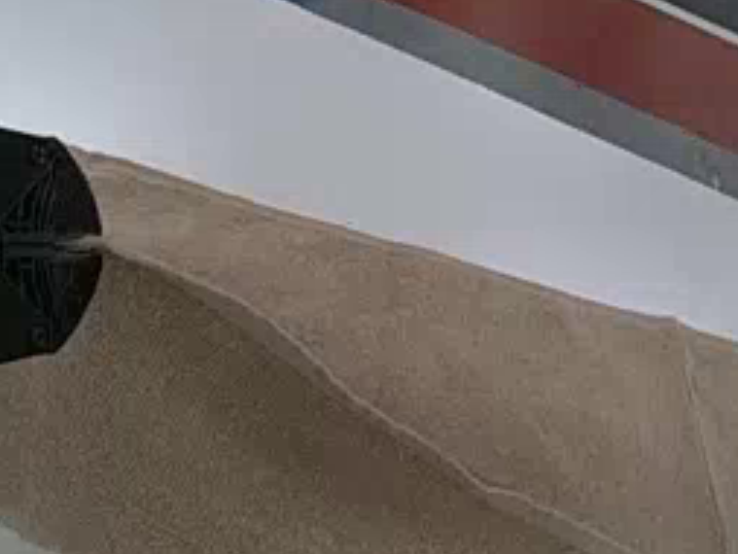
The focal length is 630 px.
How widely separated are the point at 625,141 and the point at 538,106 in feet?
1.032

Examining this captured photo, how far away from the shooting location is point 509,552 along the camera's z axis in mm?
305

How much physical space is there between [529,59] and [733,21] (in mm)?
1475

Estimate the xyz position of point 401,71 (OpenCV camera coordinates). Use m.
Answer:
(0.025, -0.161, 0.491)

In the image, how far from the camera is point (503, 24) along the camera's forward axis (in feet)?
7.414

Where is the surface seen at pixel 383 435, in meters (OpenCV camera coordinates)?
(0.006, 0.076, 0.311)

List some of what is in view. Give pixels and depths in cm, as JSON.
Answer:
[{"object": "towel", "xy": [450, 336], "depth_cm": 35.9}]

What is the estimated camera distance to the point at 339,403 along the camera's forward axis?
31.1 centimetres

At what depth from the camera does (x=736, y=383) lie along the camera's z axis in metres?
0.425

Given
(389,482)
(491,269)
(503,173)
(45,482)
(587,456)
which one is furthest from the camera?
(503,173)

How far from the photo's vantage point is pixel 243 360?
305 mm

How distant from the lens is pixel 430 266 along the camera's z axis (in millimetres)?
384

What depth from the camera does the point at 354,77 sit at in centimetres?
46.6

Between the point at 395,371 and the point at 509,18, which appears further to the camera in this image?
the point at 509,18

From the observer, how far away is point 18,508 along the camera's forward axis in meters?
0.237

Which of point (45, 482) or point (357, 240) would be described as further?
point (357, 240)

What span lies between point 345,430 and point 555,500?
11.3cm
